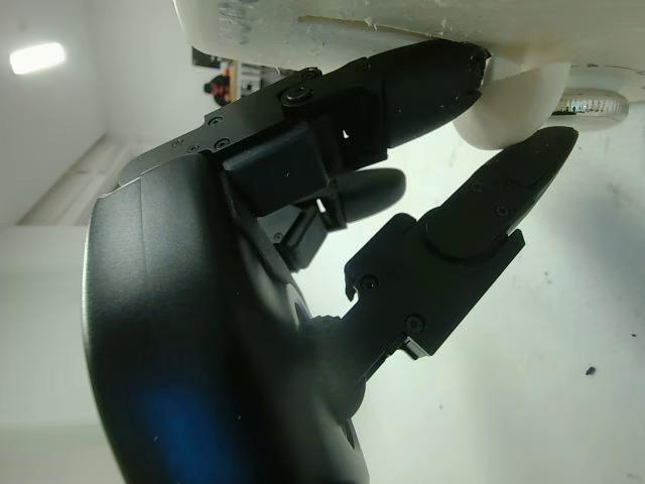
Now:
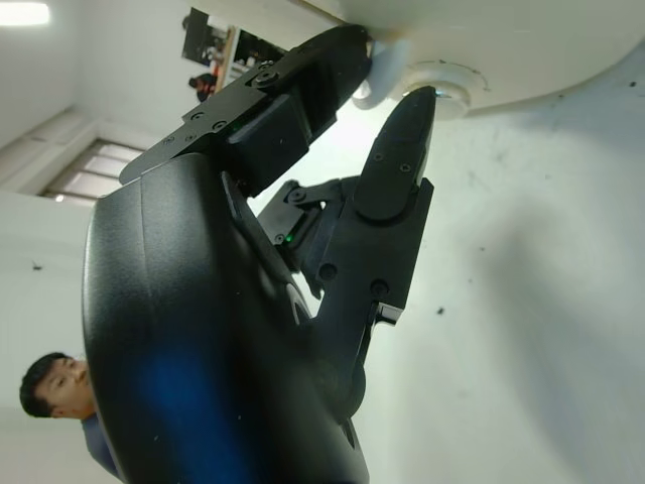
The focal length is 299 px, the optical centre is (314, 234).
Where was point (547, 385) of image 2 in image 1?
out of view
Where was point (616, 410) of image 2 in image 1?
out of view
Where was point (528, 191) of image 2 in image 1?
out of view
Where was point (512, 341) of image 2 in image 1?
out of view
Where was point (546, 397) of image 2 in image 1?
out of view
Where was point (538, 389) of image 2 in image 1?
out of view
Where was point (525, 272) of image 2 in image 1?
out of view
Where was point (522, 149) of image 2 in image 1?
out of view
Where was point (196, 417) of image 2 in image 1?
on the gripper
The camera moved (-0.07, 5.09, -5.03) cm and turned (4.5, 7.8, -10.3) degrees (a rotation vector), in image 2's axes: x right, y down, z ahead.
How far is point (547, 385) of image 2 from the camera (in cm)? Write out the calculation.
In image 1: out of view, so can't triangulate
Depth by eye: about 10.6 cm
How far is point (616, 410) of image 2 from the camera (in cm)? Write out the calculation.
In image 1: out of view, so can't triangulate
Depth by eye: about 8.8 cm
